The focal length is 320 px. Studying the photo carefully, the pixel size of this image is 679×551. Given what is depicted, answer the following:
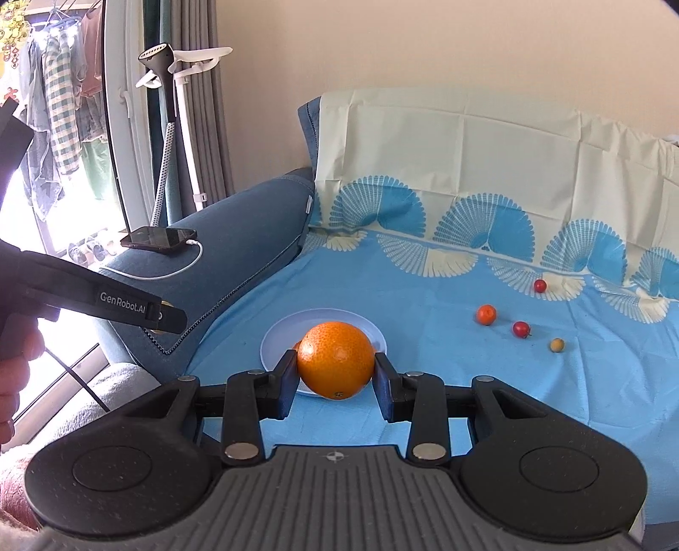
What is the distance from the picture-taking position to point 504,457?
0.165 ft

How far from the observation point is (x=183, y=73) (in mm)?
712

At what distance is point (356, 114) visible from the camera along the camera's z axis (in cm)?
77.5

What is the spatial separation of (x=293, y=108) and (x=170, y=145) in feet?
1.42

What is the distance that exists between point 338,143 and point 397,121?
0.556ft

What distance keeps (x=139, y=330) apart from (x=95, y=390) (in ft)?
0.37

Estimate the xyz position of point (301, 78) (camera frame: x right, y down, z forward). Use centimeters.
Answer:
(-12.5, -66.2, 92.0)

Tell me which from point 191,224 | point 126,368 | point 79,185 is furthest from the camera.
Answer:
point 79,185

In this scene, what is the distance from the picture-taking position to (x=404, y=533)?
3.6cm

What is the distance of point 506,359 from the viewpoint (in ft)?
1.53

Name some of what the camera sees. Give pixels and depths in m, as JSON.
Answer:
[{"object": "garment steamer", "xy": [169, 126], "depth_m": 0.784}, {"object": "plate", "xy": [275, 339], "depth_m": 0.508}]

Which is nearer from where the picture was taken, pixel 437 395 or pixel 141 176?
pixel 437 395

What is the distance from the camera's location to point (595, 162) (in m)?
0.57

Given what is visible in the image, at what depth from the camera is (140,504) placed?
35mm

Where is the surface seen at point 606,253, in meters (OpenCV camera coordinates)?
(0.689, -0.064, 0.605)

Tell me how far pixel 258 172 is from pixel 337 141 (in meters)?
0.48

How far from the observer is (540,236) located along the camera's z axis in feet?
2.27

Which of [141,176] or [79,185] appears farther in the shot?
[79,185]
